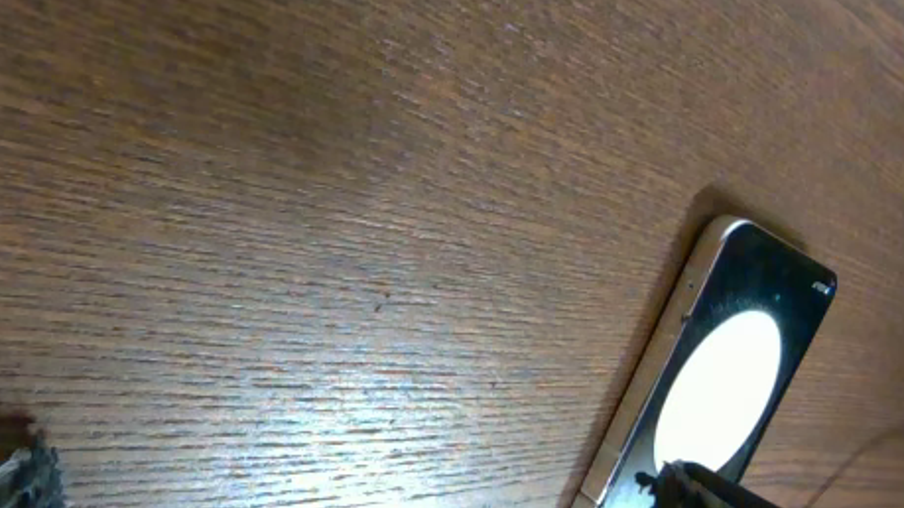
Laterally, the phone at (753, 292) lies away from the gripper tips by 0.104 m to the right.
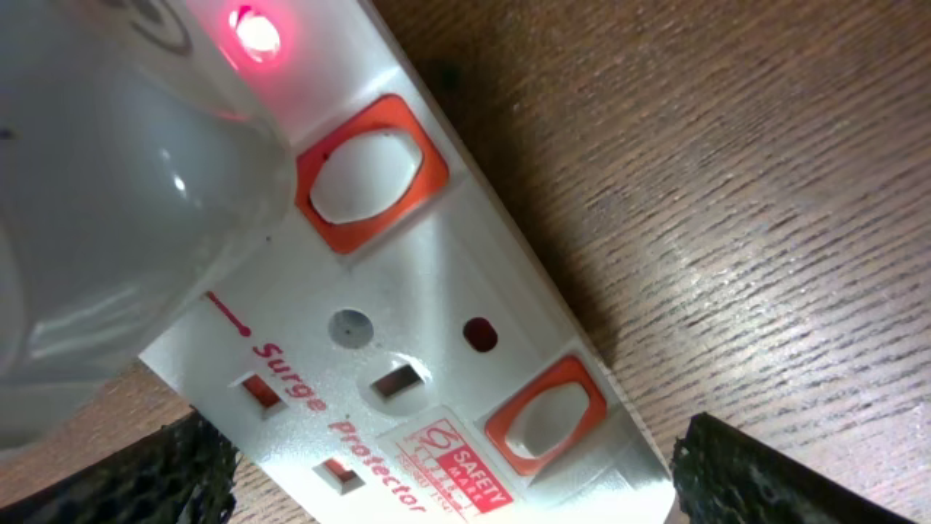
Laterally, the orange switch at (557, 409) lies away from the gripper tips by 0.018 m to the right.
